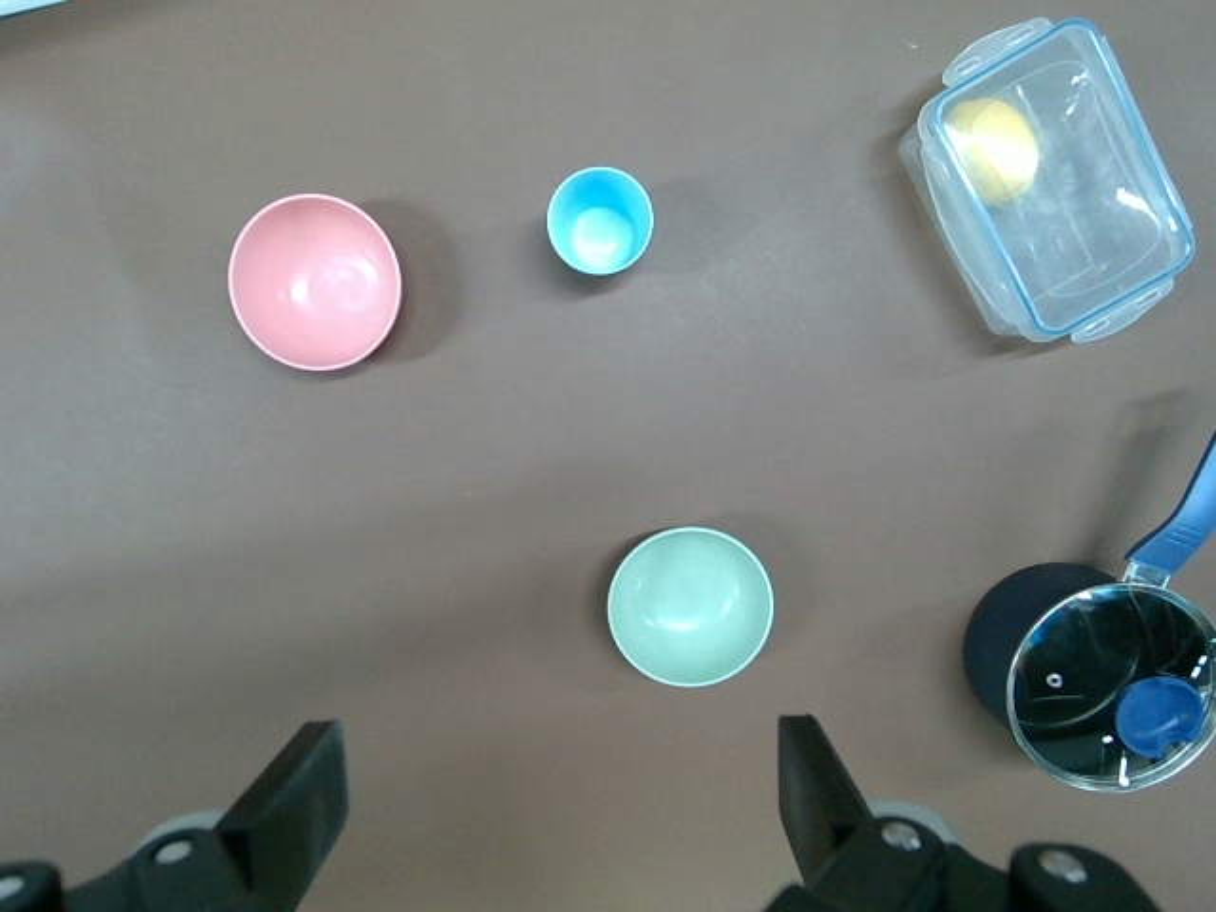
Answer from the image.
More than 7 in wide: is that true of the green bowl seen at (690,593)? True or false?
False.

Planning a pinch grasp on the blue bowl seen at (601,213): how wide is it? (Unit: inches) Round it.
3 in.

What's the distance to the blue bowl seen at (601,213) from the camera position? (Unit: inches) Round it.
24 in.

